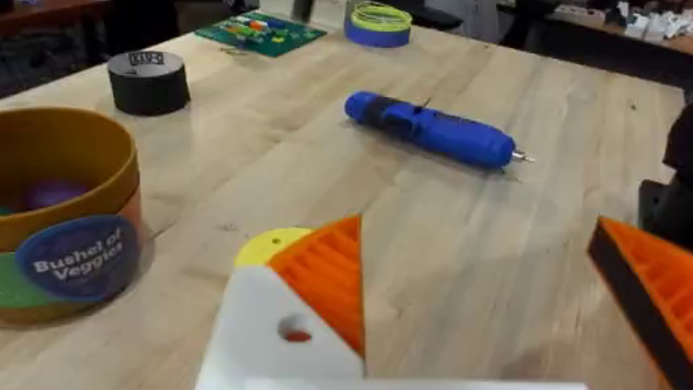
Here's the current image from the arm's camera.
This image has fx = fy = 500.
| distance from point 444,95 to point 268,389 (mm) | 669 |
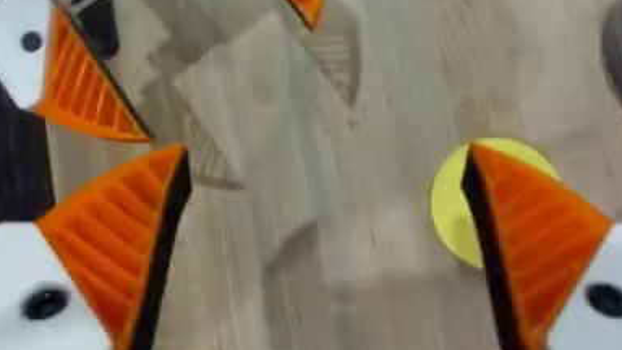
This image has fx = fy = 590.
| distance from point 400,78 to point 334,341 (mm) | 199 |
